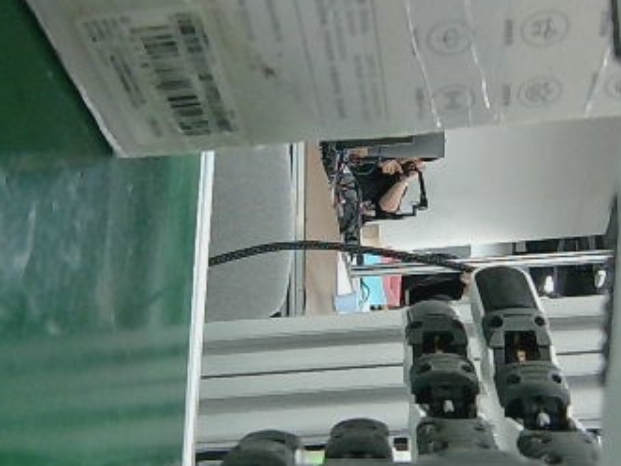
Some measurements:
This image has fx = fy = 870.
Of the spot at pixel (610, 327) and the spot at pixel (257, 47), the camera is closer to the spot at pixel (610, 327).
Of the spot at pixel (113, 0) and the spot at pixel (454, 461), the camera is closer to the spot at pixel (454, 461).
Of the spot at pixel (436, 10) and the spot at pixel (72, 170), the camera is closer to the spot at pixel (436, 10).
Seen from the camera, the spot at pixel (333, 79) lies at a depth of 20.9 cm.
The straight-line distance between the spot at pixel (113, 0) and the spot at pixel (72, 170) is 4.6 cm.
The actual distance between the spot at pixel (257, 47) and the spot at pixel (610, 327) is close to 14.4 cm.
